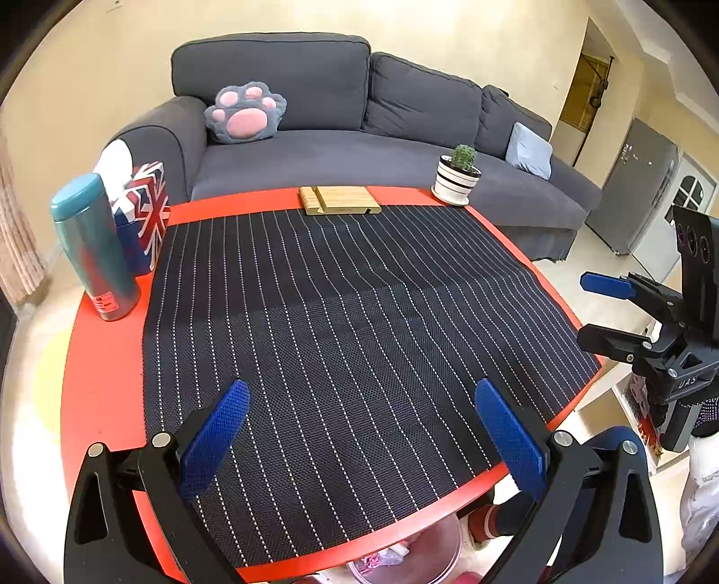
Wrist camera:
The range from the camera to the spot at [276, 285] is 30.6 centimeters.
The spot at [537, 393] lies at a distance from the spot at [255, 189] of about 64.9 centimeters.
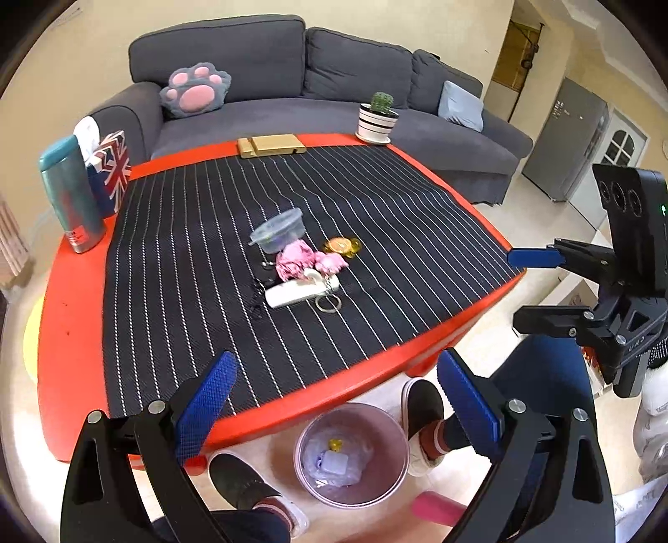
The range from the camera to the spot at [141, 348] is 18.1 centimeters.
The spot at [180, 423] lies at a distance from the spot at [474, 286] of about 33.9 centimeters.
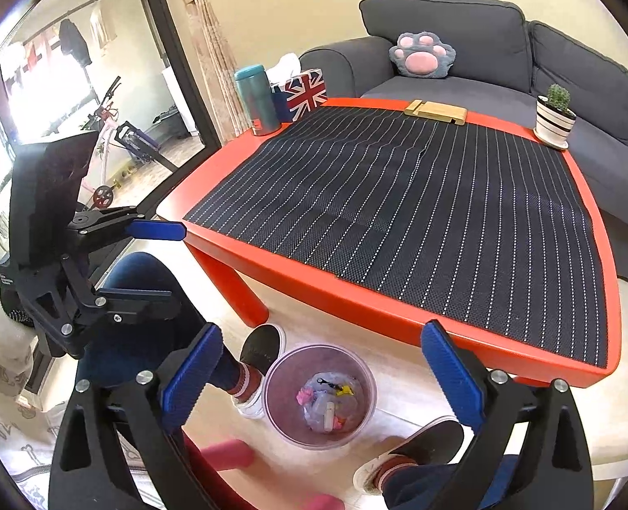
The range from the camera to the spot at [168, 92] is 212.9 centimeters.
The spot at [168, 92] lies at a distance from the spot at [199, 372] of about 325.9 centimeters.
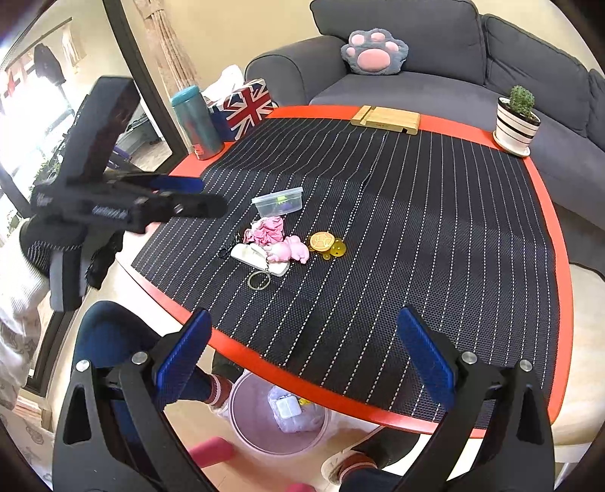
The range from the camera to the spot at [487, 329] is 15.5 centimeters.
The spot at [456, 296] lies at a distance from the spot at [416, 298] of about 4.3 centimeters.
